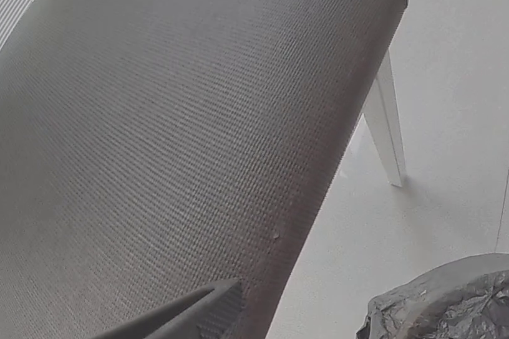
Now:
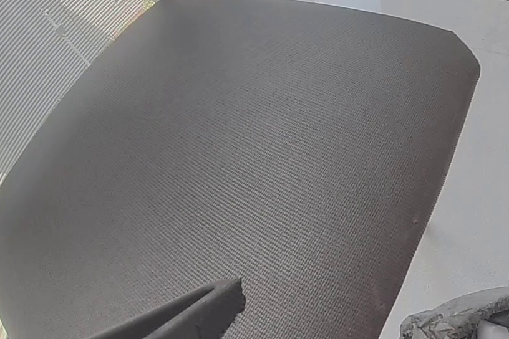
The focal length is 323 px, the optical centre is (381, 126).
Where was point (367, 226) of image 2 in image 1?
[215, 239]
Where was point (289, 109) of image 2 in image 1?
[145, 73]
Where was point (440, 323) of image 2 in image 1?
[403, 309]
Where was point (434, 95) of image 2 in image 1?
[330, 31]
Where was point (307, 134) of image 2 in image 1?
[158, 106]
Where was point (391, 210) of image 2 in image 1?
[248, 216]
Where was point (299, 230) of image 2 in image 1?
[139, 241]
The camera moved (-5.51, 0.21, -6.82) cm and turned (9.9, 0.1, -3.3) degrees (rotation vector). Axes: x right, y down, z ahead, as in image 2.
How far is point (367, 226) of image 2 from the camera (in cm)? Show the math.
In image 1: (215, 239)
Lens distortion: too large to triangulate
Depth by eye ≈ 16.5 cm
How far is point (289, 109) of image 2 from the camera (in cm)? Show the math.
In image 1: (145, 73)
Lens distortion: too large to triangulate
Depth by eye ≈ 20.7 cm
